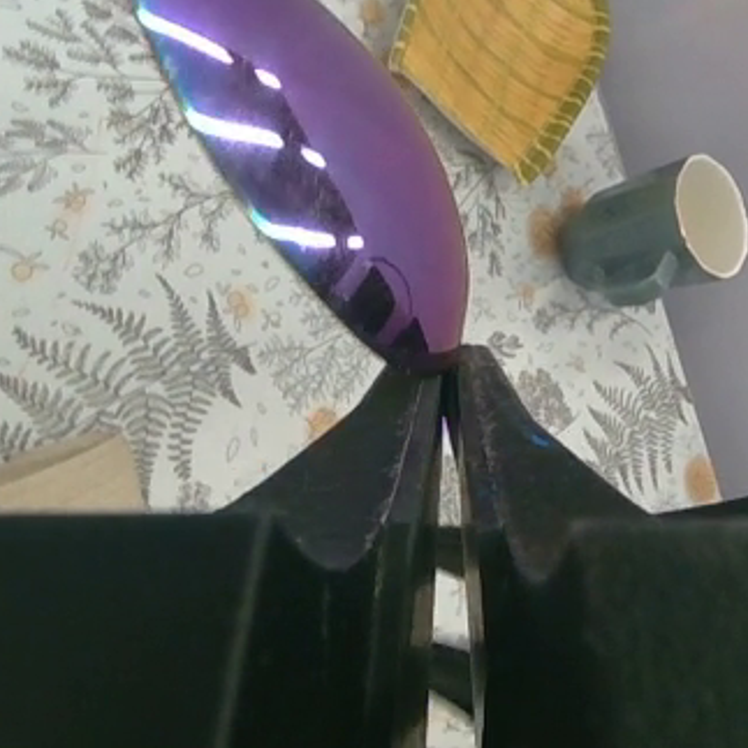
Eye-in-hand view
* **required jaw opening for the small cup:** 0.08 m.
